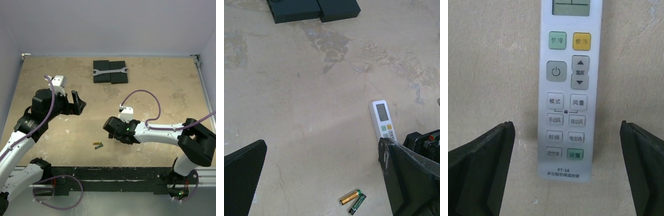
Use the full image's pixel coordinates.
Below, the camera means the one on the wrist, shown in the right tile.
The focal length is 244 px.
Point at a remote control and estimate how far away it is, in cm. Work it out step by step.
Pixel: (571, 52)
Edges: (539, 62), (598, 64)
Apparent size = sqrt((598 - 539)^2 + (64 - 62)^2) = 59 px
True size ≈ 3.5 cm
Depth = focal length * true size / apparent size = 244 * 3.5 / 59 = 14.5 cm
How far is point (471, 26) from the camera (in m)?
0.164
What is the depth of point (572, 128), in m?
0.150
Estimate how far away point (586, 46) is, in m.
0.140
